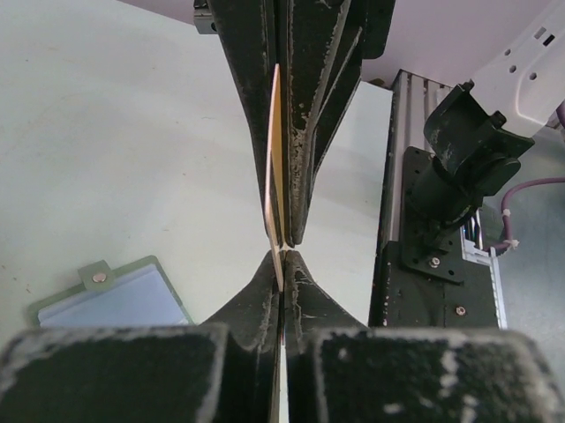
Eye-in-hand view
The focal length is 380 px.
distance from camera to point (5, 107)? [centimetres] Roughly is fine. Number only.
42
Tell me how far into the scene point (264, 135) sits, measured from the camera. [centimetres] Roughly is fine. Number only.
11
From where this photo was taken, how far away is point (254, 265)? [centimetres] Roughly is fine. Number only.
36
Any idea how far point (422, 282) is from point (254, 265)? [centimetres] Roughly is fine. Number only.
17
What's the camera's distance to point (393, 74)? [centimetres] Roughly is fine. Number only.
67
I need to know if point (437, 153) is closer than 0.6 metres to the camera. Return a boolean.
True
